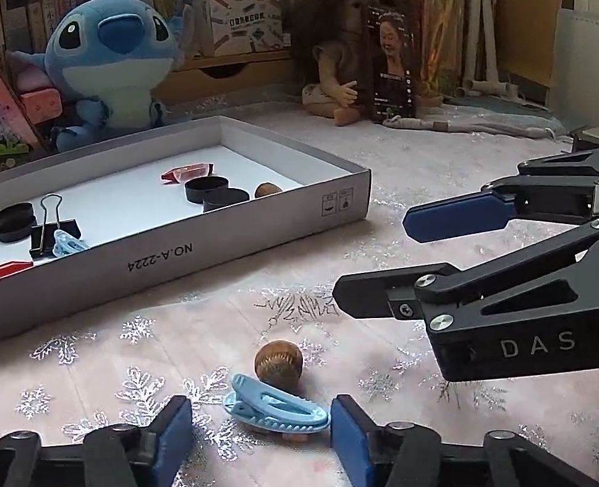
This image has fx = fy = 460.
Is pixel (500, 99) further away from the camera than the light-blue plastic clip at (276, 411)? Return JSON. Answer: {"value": true}
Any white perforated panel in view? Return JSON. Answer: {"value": false}
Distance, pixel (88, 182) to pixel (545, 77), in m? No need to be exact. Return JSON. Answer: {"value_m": 0.79}
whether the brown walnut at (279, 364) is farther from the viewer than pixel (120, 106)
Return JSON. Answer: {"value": false}
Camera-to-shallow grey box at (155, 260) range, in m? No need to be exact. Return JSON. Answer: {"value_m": 0.23}
